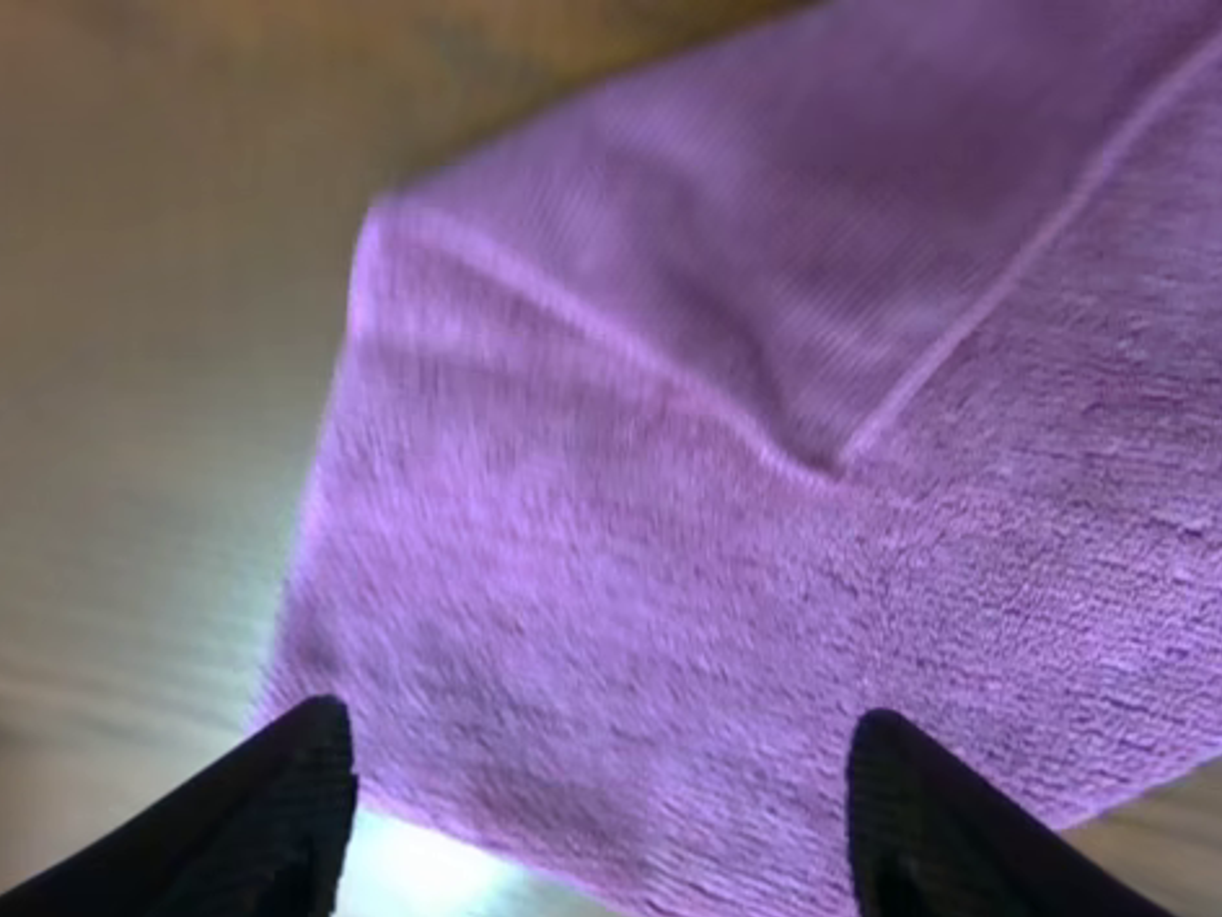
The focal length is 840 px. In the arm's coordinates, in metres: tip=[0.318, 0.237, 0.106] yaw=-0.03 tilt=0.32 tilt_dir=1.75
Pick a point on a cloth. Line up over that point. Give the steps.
Cloth: pixel (884, 392)
Where the gripper would land: (631, 547)
Error right in the image ≈ 0.060 m
Error up in the image ≈ 0.040 m
Image right, in the arm's axes = (cos(yaw), sin(yaw)) = (cos(-0.03), sin(-0.03)) = (1.000, -0.030)
Image up, in the arm's axes = (-sin(yaw), cos(yaw)) = (0.030, 1.000)
Move = error right × image right + error up × image up = 0.060 × (1.000, -0.030) + 0.040 × (0.030, 1.000) = (0.061, 0.038) m
Goal = tip + move = (0.318, 0.237) + (0.061, 0.038) = (0.379, 0.275) m
Distance to move = √(0.061² + 0.038²) = 0.072 m
Lined up before the move (within 0.02 m)? 0.072 ≥ 0.02, so no
